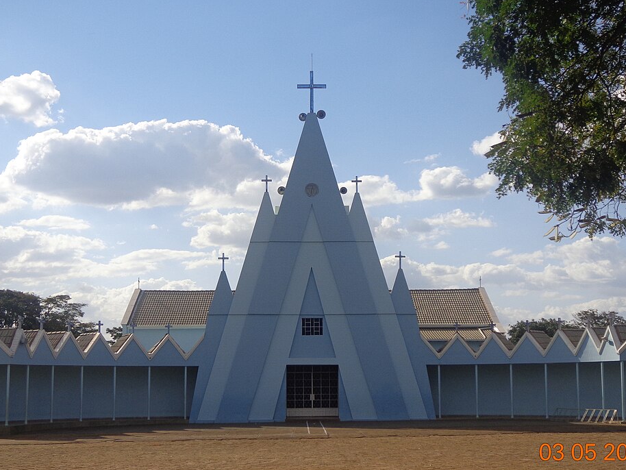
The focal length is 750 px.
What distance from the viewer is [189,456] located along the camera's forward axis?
15332mm

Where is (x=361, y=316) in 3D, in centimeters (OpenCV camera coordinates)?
(178, 301, 2742)

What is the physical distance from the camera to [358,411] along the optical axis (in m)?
26.9

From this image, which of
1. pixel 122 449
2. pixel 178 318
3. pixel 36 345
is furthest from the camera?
pixel 178 318

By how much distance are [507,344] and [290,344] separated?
874cm

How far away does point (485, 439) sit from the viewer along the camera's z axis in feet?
61.8

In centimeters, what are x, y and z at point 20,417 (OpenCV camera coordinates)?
(-1033, 645, 2660)

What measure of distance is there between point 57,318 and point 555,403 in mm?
38119

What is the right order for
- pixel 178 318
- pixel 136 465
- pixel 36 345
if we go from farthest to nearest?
pixel 178 318
pixel 36 345
pixel 136 465

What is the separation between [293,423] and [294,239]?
6686 millimetres

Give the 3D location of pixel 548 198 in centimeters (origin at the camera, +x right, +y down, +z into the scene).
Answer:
(315, -49, 991)

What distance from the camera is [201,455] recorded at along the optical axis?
15.7 m

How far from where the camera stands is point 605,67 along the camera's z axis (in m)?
9.59

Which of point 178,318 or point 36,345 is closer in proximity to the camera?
point 36,345

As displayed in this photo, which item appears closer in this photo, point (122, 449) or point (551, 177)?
point (551, 177)

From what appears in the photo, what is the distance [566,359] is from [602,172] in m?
18.8

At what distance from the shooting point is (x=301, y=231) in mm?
28138

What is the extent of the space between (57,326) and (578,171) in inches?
1911

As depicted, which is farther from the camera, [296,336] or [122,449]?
[296,336]

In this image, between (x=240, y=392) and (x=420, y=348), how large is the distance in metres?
6.79

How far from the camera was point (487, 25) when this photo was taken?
30.6ft

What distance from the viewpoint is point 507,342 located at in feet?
96.9

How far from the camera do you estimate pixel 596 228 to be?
10.4 meters
